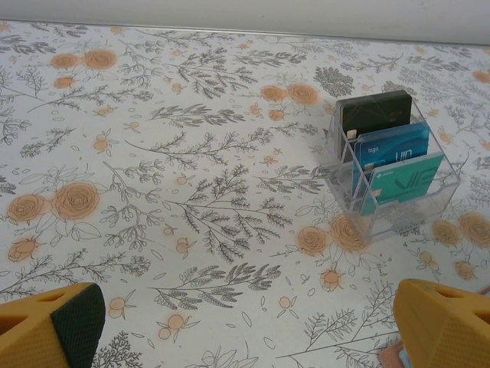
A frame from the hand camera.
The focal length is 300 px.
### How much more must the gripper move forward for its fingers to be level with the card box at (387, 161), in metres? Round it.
0.21 metres.

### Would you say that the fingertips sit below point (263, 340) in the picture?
No.

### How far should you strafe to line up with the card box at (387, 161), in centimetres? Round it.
Right: 14 centimetres.

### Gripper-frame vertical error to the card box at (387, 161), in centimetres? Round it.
Down: 3 centimetres.

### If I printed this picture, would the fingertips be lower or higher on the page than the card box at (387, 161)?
Lower.

